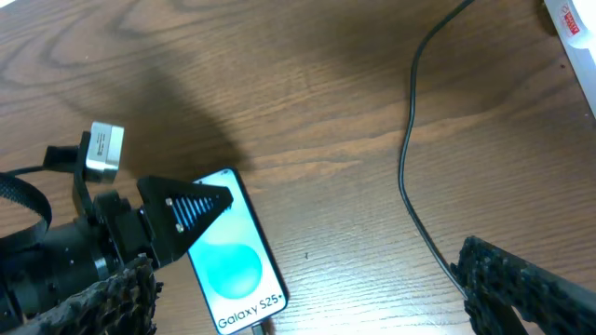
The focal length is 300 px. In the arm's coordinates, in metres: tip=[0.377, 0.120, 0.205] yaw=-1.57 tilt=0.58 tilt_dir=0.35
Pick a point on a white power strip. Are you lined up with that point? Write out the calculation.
White power strip: pixel (587, 79)
Where the gripper would land: (343, 225)
Error right in the picture ≈ 0.206 m
Error up in the picture ≈ 0.126 m
Picture right, in the arm's axes = (cos(yaw), sin(yaw)) = (cos(-1.57), sin(-1.57)) = (0.001, -1.000)
Picture up, in the arm's axes = (-sin(yaw), cos(yaw)) = (1.000, 0.001)
Move = error right × picture right + error up × picture up = 0.206 × (0.001, -1.000) + 0.126 × (1.000, 0.001) = (0.126, -0.206) m
New position = tip + move = (0.377, 0.120) + (0.126, -0.206) = (0.503, -0.086) m
Length of the move = √(0.126² + (-0.206)²) = 0.241 m
Lined up (within 0.02 m)? 0.241 ≥ 0.02, so no
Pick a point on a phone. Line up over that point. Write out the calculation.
Phone: pixel (245, 292)
Where the gripper would land: (343, 225)
Error right in the picture ≈ -0.101 m
Error up in the picture ≈ -0.072 m
Picture right, in the arm's axes = (cos(yaw), sin(yaw)) = (cos(-1.57), sin(-1.57)) = (0.001, -1.000)
Picture up, in the arm's axes = (-sin(yaw), cos(yaw)) = (1.000, 0.001)
Move = error right × picture right + error up × picture up = -0.101 × (0.001, -1.000) + (-0.072) × (1.000, 0.001) = (-0.072, 0.101) m
New position = tip + move = (0.377, 0.120) + (-0.072, 0.101) = (0.305, 0.221) m
Length of the move = √((-0.072)² + 0.101²) = 0.124 m
Lined up before moving (within 0.02 m)? 0.124 ≥ 0.02, so no
